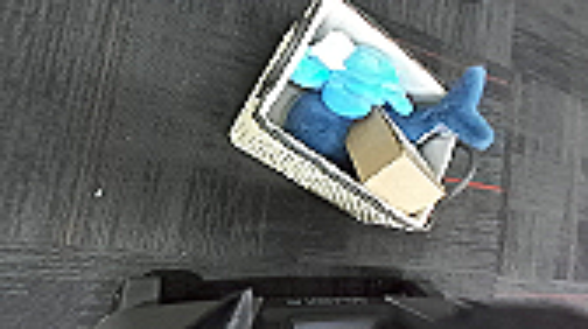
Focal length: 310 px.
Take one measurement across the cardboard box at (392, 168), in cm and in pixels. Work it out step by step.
True size: about 20.4 cm
Edges: (355, 124), (424, 207)
Size in the image = sqrt((424 - 355)^2 + (207 - 124)^2) = 108 px
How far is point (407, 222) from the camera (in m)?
0.573
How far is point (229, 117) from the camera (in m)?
0.632
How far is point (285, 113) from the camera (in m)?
0.667
